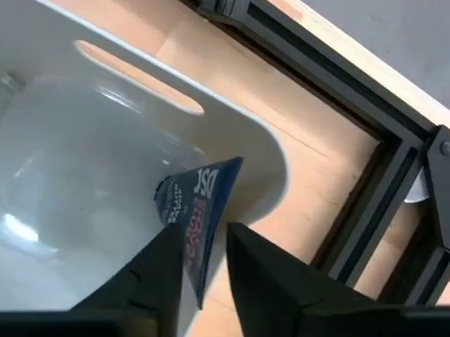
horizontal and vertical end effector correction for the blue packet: Left: 5 millimeters / up: 8 millimeters
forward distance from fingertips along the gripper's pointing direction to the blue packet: 22 millimeters
